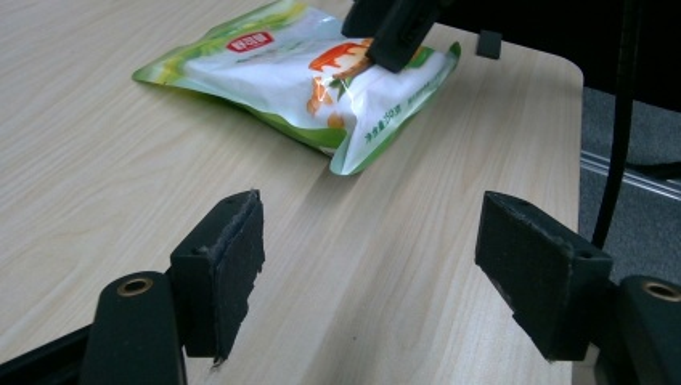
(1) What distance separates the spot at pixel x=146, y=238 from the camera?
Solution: Roughly 18 cm.
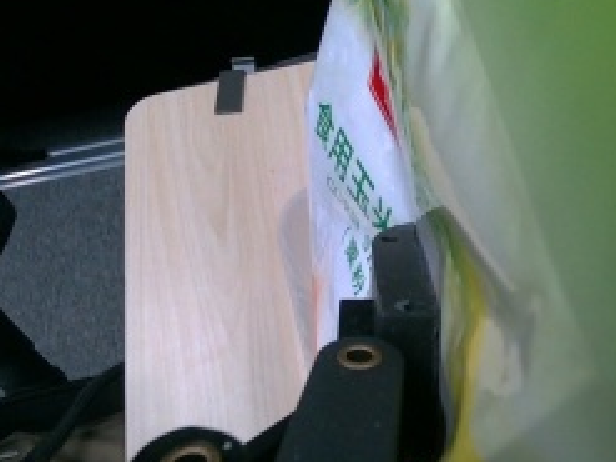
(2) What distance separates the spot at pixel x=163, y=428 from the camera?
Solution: Roughly 32 cm.
